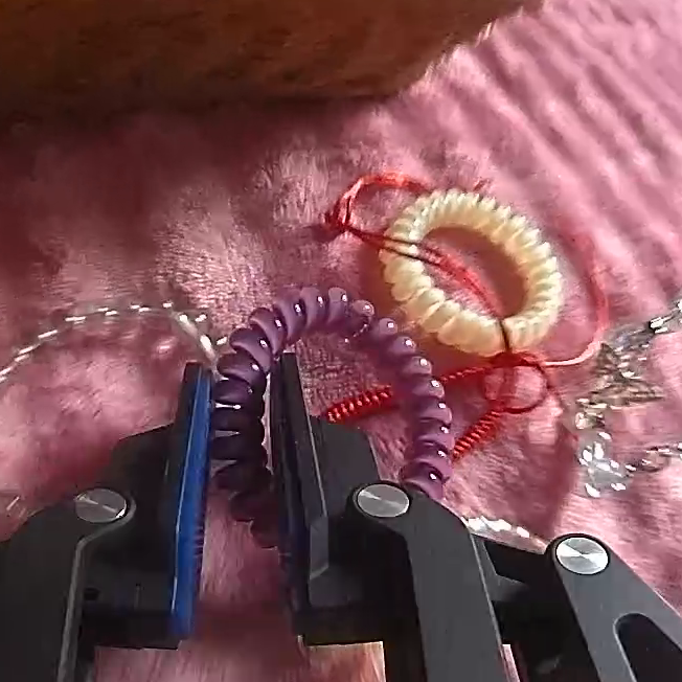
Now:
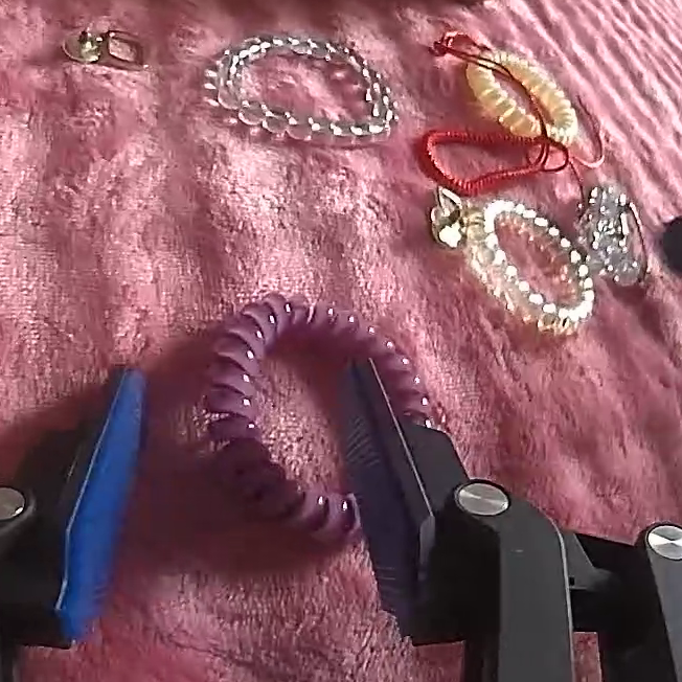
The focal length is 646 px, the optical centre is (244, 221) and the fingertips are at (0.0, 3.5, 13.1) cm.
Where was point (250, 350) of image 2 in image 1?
out of view
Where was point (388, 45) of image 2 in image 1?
[248, 250]
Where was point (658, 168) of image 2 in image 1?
[680, 282]
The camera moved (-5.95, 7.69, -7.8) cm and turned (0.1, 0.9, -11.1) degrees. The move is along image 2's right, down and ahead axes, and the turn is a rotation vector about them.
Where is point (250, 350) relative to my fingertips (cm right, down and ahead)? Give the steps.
Same point in image 1: out of view, so can't triangulate
Estimated depth ~ 13.3 cm
Right of the camera = (x - centre x) * depth / focal length = (250 - 244) * 13.3 / 646 = 0.1 cm
Down from the camera = (y - centre y) * depth / focal length = (350 - 221) * 13.3 / 646 = 2.7 cm
From the fingertips = (right, down, depth) - fingertips = (0.1, 2.7, 13.3) - (0.0, 3.5, 13.1) = (0.1, -0.8, 0.2) cm
Between the fingers? yes
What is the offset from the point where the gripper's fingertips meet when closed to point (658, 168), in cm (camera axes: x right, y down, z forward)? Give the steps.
Same point in image 1: (680, 282)
Lens distortion: too large to triangulate
Estimated depth ~ 26.8 cm
Right of the camera ~ 20.2 cm
Down from the camera ~ -2.6 cm
From the fingertips = (right, down, depth) - fingertips = (20.2, -2.6, 26.8) - (0.0, 3.5, 13.1) = (20.2, -6.1, 13.7) cm
Between the fingers? no
